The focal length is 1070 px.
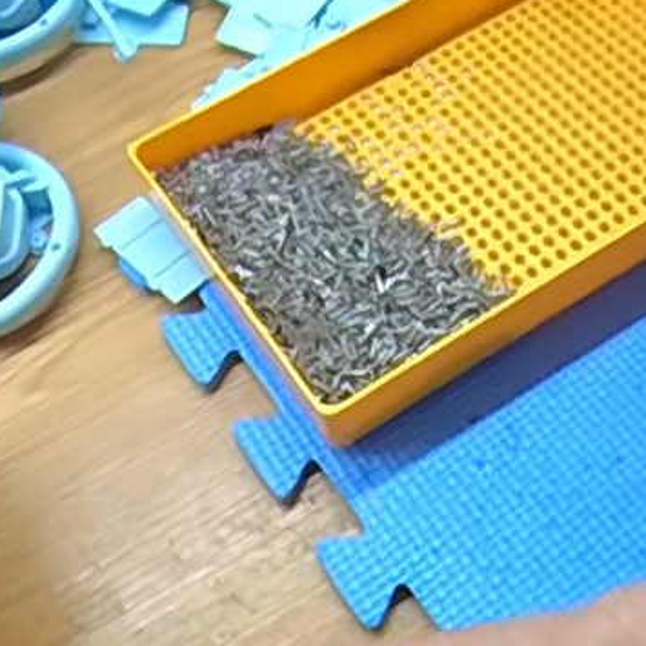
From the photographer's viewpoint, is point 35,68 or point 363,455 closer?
point 363,455

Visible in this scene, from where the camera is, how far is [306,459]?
0.385m

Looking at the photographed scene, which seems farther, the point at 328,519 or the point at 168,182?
the point at 168,182

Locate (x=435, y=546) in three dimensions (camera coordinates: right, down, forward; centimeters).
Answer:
(3.8, 7.6, 36.3)

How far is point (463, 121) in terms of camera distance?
45.1cm

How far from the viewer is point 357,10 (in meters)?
0.503

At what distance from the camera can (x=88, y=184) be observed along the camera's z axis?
46.8 cm

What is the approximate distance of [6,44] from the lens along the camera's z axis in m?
0.488

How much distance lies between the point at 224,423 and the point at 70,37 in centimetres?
22.1

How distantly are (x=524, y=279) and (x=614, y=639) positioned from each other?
0.714 ft

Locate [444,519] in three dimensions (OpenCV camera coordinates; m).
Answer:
(0.042, 0.068, 0.368)

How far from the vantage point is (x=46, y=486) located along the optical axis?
392 millimetres

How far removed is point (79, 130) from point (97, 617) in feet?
0.749

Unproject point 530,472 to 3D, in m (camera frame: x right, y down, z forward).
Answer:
(0.073, 0.053, 0.376)

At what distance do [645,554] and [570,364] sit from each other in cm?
7.4

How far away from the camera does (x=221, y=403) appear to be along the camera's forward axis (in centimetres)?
40.9

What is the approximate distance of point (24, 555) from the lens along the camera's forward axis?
378mm

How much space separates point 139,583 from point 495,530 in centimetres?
12.5

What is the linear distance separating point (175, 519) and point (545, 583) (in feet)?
0.431

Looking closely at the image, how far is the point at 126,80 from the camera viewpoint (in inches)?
19.77

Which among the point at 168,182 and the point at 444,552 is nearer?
the point at 444,552

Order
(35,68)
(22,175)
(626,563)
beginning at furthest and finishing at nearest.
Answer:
1. (35,68)
2. (22,175)
3. (626,563)

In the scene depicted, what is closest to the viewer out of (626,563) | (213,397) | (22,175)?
(626,563)
